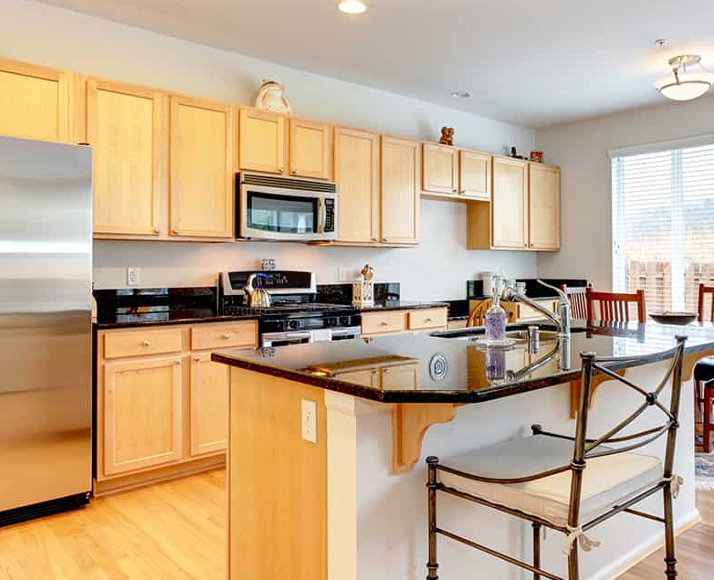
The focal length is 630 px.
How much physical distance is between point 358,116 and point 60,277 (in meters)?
2.89

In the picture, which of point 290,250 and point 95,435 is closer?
point 95,435

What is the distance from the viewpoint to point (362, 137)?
15.8ft

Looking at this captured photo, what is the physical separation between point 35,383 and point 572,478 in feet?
8.69

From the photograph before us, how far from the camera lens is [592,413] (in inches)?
93.0

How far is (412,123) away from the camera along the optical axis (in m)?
5.63

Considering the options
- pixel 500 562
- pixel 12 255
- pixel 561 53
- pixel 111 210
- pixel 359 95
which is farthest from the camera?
pixel 359 95

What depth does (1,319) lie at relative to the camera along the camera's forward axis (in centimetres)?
302

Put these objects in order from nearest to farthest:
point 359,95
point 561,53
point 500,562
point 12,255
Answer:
point 500,562
point 12,255
point 561,53
point 359,95

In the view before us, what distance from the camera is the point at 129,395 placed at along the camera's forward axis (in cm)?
351

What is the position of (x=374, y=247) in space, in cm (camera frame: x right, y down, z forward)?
(16, -36, 537)

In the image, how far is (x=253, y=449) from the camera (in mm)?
2002

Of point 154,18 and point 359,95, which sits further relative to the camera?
point 359,95

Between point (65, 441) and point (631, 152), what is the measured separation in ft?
17.5

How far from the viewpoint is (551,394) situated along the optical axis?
2226 millimetres

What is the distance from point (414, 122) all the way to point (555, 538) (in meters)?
4.21

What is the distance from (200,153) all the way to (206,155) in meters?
0.05

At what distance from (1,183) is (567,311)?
8.49 ft

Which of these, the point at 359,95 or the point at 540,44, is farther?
the point at 359,95

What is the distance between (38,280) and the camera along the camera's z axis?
10.2 feet

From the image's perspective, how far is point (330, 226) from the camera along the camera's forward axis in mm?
4582

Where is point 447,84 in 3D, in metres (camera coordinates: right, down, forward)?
(0.76, -1.71, 5.10)

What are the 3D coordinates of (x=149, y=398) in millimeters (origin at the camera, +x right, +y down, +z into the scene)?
(-1146, 599, 3578)
